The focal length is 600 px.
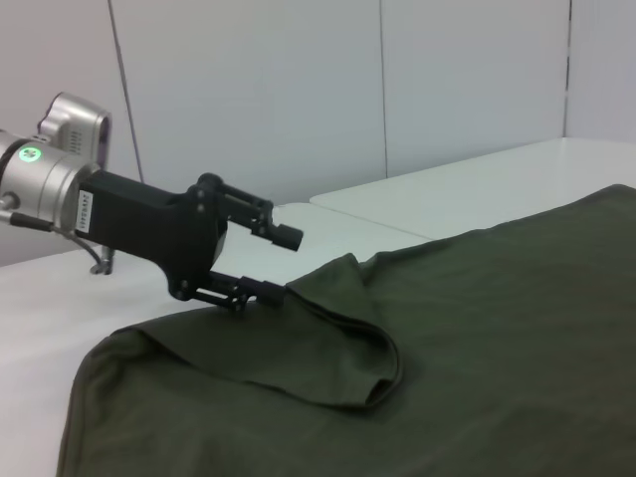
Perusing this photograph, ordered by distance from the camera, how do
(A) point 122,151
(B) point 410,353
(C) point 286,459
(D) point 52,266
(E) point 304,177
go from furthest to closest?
(E) point 304,177, (A) point 122,151, (D) point 52,266, (B) point 410,353, (C) point 286,459

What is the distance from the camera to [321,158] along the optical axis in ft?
3.077

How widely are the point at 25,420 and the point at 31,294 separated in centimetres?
24.5

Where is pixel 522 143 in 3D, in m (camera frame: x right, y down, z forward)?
(0.380, -0.176, 1.126)

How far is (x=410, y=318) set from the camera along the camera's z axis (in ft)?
1.519

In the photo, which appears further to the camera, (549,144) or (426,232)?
(549,144)

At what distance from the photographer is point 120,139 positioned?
0.793m

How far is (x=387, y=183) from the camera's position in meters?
0.943

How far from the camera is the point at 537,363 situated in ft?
1.281

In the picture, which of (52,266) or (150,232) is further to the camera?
(52,266)

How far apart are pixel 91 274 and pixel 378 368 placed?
377 mm

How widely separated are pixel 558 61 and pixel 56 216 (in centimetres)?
97.0

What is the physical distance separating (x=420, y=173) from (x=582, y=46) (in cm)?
39.2

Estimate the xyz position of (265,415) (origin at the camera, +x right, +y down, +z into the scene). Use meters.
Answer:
(-0.031, 0.106, 0.362)

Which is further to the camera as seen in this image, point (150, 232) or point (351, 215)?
point (351, 215)

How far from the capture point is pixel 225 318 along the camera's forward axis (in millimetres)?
470

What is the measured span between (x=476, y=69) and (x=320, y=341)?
74.6 centimetres

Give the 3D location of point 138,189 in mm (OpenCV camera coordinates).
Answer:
(-129, -35, 439)

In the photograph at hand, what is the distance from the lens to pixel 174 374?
1.372ft

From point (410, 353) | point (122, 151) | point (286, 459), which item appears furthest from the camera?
point (122, 151)

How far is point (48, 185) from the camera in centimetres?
42.0

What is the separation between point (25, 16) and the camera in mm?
711

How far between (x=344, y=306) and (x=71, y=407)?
0.210 m
